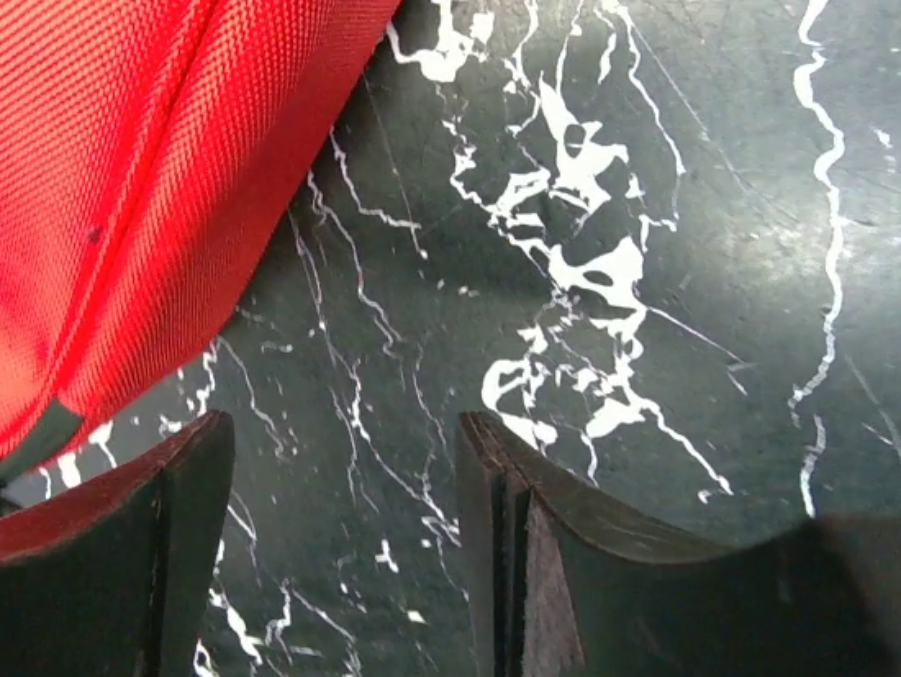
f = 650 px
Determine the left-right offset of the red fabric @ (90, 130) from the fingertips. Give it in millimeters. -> left 54 mm
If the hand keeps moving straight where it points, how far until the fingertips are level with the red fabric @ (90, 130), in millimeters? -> around 46 mm
